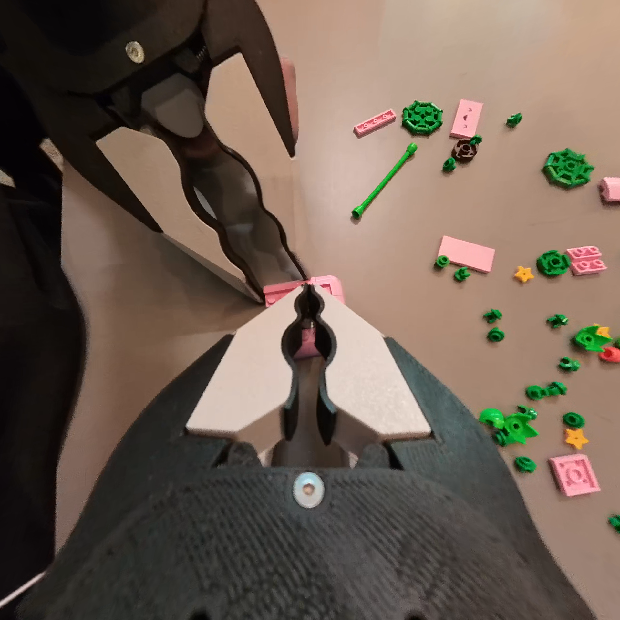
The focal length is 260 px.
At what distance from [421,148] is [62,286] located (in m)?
0.26

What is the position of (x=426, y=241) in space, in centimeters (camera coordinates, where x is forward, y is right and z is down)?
(17.0, 7.6, -4.5)

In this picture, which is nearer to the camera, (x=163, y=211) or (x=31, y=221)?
(x=163, y=211)

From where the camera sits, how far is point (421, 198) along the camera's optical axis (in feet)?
0.58

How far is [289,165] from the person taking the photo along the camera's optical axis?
122mm

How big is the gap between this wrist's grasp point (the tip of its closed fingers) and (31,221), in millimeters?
207

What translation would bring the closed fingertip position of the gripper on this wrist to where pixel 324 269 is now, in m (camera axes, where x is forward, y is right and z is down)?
(0.017, 0.009, -0.012)

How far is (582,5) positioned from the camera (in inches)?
8.39

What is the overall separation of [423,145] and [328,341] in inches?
6.91

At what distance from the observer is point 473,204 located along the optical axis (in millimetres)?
175

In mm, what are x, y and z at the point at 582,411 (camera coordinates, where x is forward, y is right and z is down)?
(140, 147, 55)

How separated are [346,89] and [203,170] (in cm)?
12.9

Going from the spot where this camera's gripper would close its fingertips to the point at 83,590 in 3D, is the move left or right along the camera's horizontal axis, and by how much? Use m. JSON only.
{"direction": "left", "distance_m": 0.034}

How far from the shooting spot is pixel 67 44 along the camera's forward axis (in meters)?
0.09

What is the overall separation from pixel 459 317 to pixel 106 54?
199 millimetres

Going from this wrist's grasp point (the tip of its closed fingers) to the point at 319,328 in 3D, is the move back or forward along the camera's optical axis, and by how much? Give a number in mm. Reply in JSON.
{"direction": "back", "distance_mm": 47}

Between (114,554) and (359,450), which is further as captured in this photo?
(359,450)

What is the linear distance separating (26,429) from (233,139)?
0.609 feet

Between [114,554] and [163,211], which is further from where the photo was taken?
[163,211]

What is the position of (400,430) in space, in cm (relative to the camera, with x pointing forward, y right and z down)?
(6.4, 2.2, 3.0)

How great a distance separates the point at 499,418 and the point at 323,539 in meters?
0.14

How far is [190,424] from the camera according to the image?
6.5 centimetres

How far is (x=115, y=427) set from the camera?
0.497ft

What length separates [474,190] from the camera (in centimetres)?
17.7

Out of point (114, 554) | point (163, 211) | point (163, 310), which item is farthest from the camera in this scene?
point (163, 310)

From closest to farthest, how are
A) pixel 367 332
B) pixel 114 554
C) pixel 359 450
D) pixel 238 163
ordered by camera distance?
pixel 114 554
pixel 359 450
pixel 367 332
pixel 238 163

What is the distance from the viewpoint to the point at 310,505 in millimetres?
52
